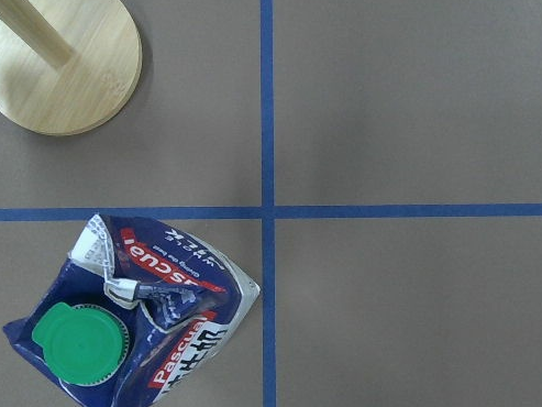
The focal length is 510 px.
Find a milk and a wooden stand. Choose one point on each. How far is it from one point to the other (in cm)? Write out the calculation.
Milk: at (134, 317), depth ≈ 22.1 cm
Wooden stand: at (57, 57), depth ≈ 39.0 cm
Offset across the image ≈ 20.9 cm
Depth offset = 39.0 − 22.1 = 16.9 cm
Straight-line distance = √(offset across the image² + depth offset²) = √(20.9² + 16.9²) = 26.9 cm
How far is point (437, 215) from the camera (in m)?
0.41
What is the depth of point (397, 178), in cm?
41.3
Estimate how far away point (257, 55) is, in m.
0.42
